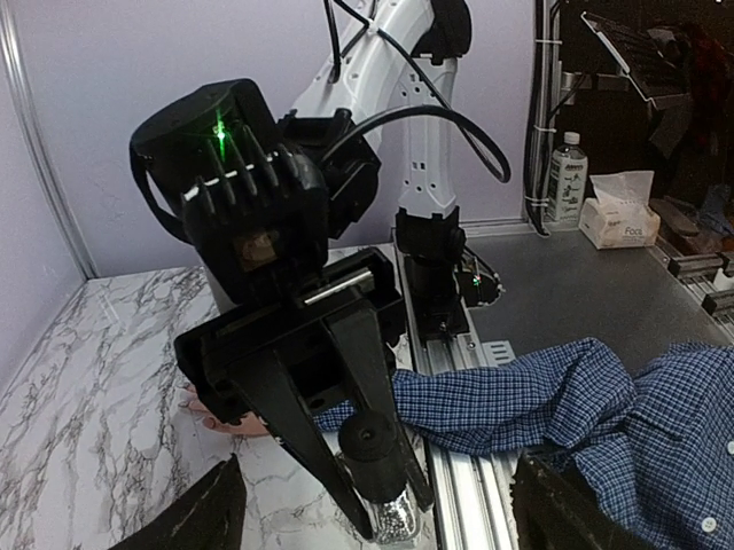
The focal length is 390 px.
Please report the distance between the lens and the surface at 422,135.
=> The depth is 41.9cm.
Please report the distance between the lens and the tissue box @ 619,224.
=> The depth is 60.9cm.
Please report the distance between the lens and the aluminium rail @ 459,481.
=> The depth is 34.1cm.
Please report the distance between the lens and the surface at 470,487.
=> The depth is 33.4cm.
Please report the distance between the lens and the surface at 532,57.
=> The depth is 56.8cm.
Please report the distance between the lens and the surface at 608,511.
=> The depth is 22.3cm.
